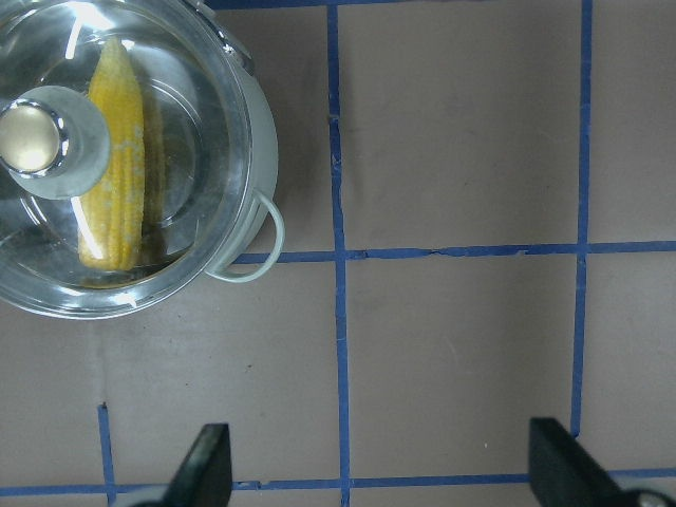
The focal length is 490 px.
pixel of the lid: (180, 86)
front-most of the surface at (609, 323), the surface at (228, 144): the surface at (228, 144)
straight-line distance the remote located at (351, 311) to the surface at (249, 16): not visible
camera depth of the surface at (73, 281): 37.2 centimetres
